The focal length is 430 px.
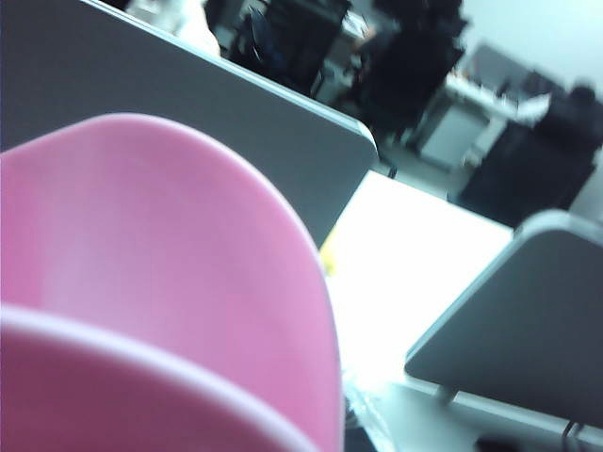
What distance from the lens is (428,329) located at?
23.13 inches

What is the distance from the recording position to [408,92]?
2.879 meters

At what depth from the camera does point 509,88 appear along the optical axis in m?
3.878

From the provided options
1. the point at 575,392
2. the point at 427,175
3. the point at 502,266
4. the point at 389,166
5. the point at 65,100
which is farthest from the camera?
the point at 427,175

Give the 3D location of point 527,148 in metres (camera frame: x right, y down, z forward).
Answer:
(0.909, -0.316, 1.780)

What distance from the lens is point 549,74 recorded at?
3.922 meters

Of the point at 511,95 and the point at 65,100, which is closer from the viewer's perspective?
the point at 65,100

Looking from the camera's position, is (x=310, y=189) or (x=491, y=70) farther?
(x=491, y=70)

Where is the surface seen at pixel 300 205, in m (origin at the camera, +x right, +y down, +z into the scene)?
(-0.007, -0.020, 0.455)

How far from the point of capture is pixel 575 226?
1.535 feet

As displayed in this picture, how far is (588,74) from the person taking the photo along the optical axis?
13.253ft

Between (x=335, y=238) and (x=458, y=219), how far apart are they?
572mm

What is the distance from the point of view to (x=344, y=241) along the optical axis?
2.942 feet

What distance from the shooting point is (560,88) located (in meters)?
3.774

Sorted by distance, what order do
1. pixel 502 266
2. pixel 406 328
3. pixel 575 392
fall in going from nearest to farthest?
pixel 502 266, pixel 575 392, pixel 406 328

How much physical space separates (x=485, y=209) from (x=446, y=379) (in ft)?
4.787

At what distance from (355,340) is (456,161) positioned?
385.6 centimetres

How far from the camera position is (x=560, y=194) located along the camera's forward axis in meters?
1.842

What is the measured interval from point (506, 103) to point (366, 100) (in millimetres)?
1627

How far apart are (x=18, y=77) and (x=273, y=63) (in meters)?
2.453

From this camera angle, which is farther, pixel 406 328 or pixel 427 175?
pixel 427 175

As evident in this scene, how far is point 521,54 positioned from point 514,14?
1.181ft

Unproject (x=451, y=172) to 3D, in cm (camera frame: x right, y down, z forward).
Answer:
(142.0, -50.9, 421.2)
